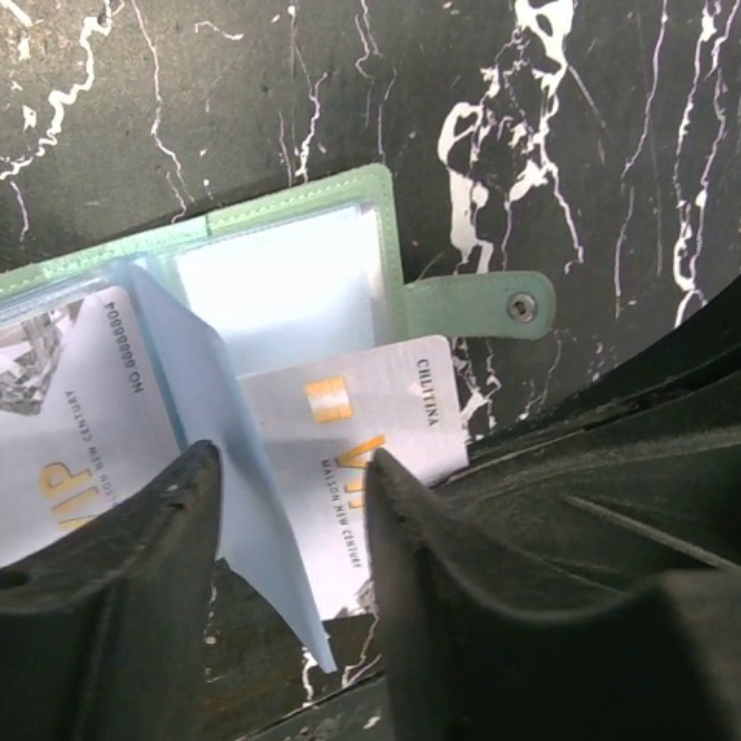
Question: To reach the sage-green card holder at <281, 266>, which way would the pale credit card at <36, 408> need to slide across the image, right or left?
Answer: right

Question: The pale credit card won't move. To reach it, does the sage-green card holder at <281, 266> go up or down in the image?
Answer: down

